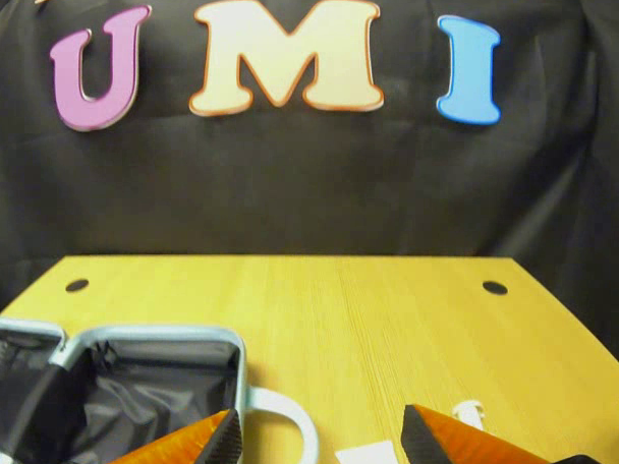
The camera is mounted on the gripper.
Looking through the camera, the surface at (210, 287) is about 547 millimeters away.
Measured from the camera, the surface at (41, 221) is 615 millimeters away.
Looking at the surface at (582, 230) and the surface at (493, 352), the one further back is the surface at (582, 230).
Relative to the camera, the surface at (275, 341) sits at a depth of 413 millimeters.
